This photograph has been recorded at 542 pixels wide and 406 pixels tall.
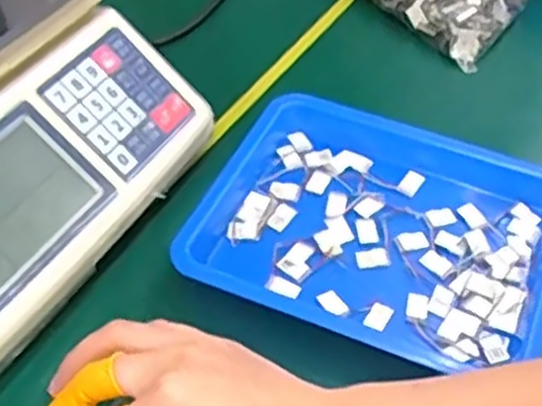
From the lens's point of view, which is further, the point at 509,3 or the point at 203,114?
the point at 509,3

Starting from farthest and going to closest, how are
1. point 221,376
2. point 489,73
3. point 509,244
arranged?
1. point 489,73
2. point 509,244
3. point 221,376

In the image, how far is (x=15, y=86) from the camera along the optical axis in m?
0.45

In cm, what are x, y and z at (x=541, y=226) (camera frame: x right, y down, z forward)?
(17.6, 1.5, 49.2)

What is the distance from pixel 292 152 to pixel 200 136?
0.07 metres

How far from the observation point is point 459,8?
24.65 inches

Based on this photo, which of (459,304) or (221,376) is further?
(459,304)

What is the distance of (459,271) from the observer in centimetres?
46.7

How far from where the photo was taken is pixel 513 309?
443mm

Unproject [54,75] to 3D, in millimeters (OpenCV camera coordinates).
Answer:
(-127, -75, 467)

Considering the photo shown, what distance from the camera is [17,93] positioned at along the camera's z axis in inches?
17.77

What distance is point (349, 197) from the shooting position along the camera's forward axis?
0.51m

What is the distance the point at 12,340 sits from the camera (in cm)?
41.5

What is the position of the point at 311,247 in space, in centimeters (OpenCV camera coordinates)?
(2.5, 2.8, 47.7)

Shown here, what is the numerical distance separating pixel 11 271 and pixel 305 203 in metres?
0.18

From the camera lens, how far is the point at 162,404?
0.32 metres

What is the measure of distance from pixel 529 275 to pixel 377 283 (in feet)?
0.31

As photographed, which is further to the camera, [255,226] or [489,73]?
[489,73]

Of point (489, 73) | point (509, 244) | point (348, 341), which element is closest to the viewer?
point (348, 341)

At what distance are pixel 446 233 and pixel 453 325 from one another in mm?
68

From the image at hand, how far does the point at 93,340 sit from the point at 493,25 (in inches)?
16.50

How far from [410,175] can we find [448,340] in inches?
5.16

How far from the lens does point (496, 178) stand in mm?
511
